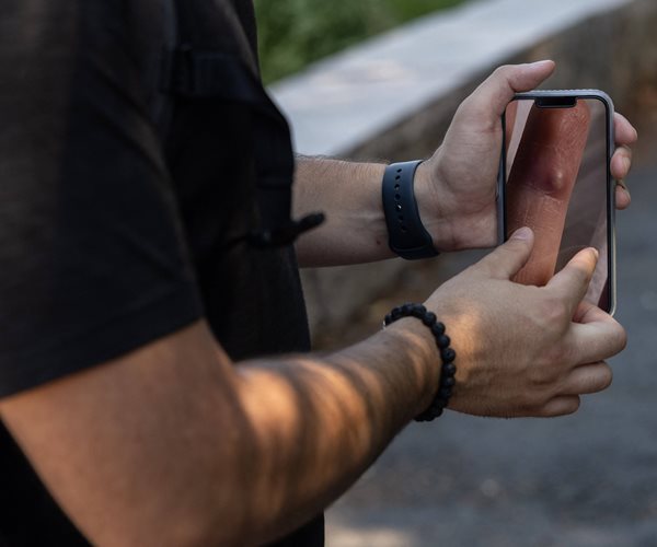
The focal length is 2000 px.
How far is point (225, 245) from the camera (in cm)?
110.4
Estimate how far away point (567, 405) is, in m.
1.271
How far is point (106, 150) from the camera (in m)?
1.003
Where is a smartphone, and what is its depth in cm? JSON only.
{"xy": [560, 184], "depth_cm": 134.7}
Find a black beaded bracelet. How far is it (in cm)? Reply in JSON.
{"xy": [444, 356], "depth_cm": 118.3}
